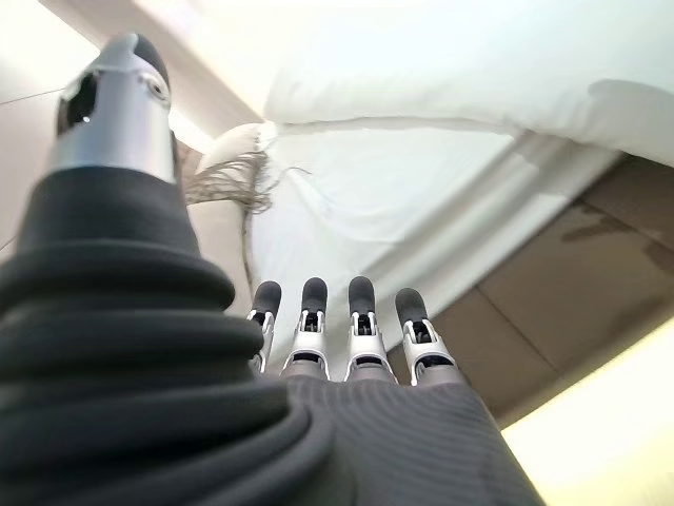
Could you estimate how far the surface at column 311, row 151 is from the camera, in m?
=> 1.058
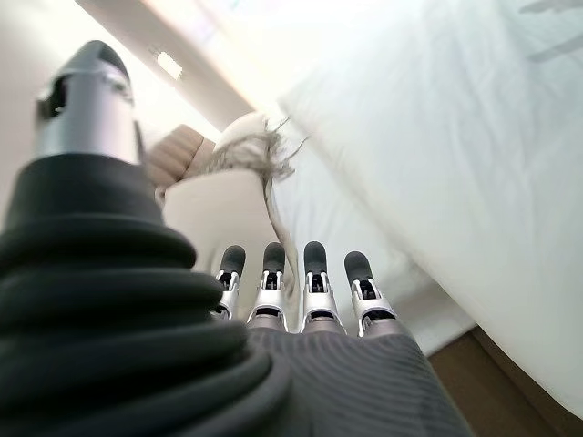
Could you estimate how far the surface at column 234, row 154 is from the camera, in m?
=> 1.091
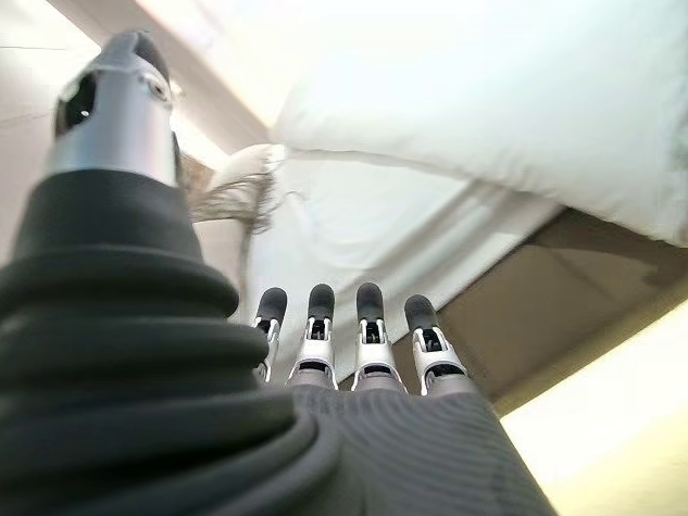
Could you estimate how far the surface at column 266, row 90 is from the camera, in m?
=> 2.913
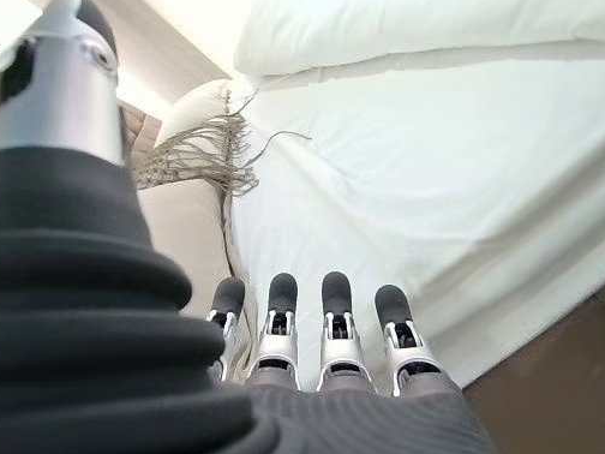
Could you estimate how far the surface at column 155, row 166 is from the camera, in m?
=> 1.071
